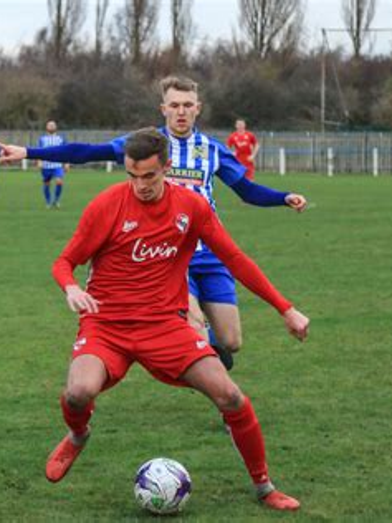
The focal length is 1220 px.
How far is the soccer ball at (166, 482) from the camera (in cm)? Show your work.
Edges: (133, 486), (192, 486)
Actual size ≈ 27.5 cm
Size in pixels = 192 − 133 = 59 px
Distance from the camera = focal length × actual size ÷ size in pixels = 1220 × 27.5 ÷ 59 = 568.6 cm
